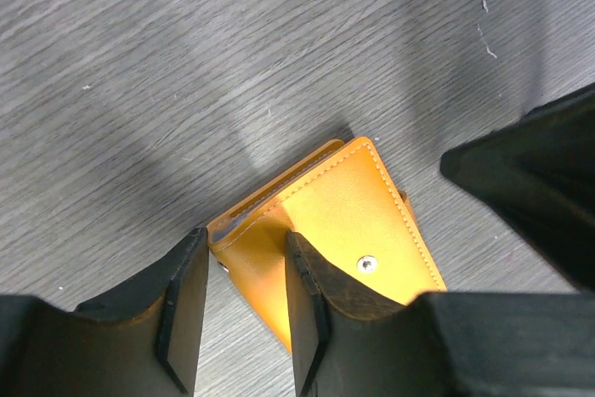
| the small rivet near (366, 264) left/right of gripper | right |
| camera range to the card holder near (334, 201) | 14.8 centimetres |
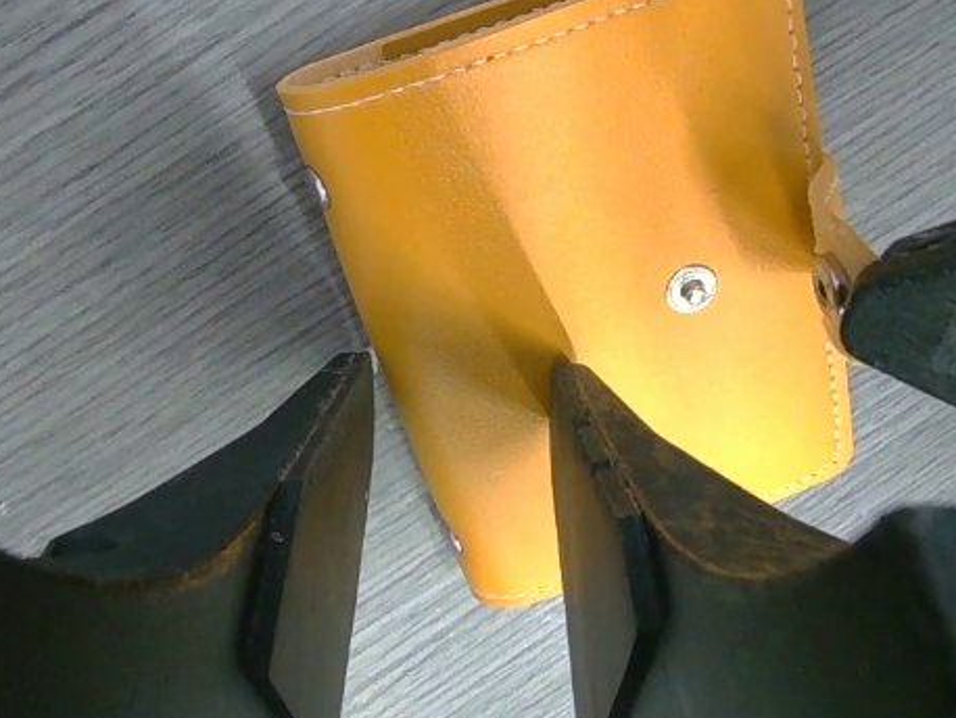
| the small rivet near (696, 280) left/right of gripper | right |
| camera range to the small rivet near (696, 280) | 14.8 centimetres |
